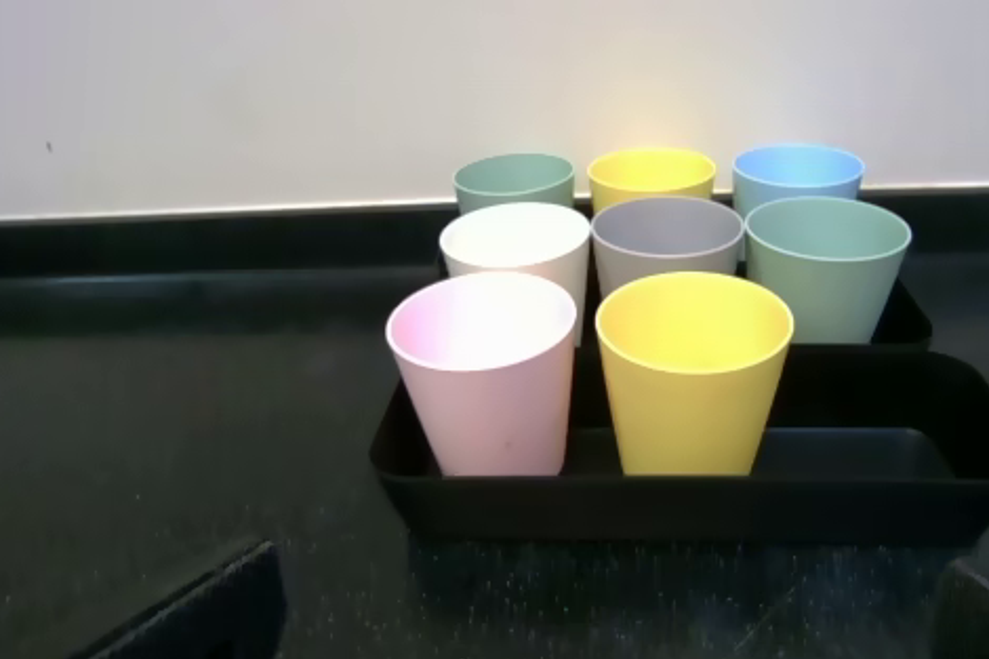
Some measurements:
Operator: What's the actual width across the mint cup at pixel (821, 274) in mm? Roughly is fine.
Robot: 63 mm
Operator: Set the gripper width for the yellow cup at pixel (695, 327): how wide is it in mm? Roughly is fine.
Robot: 61 mm
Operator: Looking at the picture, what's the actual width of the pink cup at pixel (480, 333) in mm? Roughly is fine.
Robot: 63 mm
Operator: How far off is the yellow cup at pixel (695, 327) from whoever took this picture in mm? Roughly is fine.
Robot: 287 mm
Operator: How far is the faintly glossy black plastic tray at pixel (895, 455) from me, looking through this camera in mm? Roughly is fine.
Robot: 315 mm
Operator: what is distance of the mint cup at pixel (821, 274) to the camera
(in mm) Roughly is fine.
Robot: 293 mm
